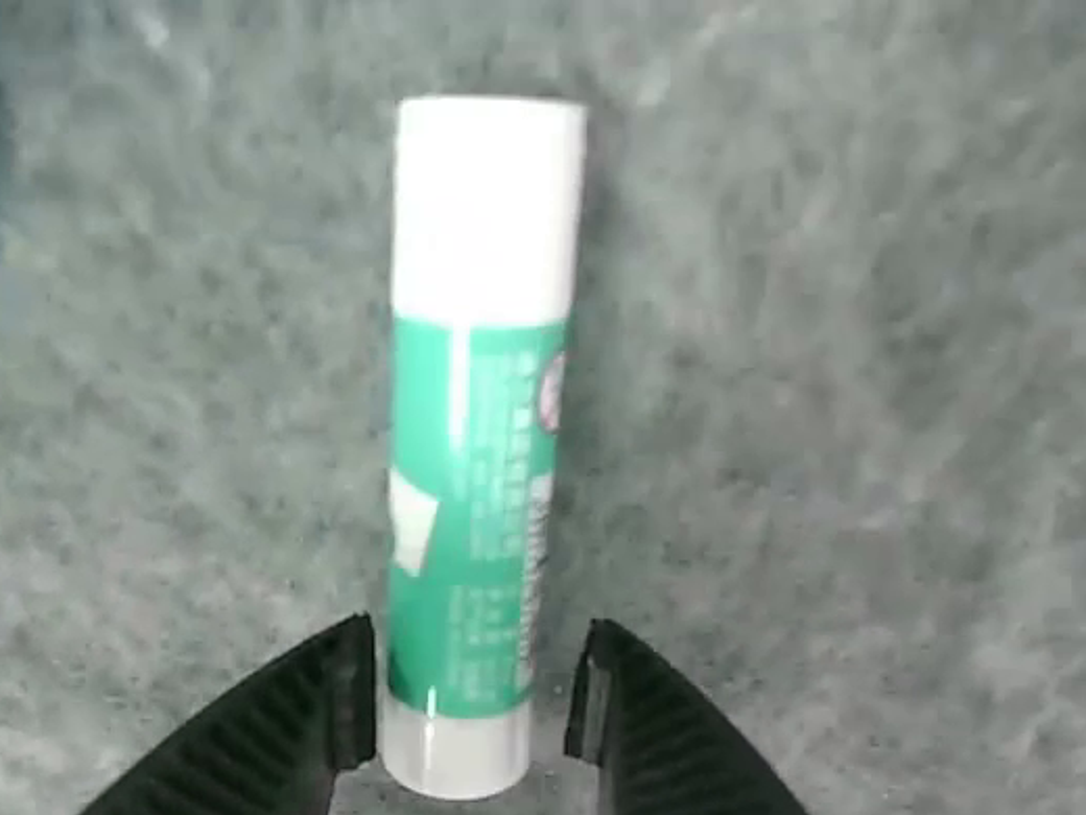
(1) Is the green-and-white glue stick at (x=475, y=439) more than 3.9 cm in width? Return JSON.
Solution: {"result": false}
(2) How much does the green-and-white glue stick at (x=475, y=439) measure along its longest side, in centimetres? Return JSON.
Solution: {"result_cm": 8.0}
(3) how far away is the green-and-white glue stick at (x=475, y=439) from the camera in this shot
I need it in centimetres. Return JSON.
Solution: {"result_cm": 10.1}
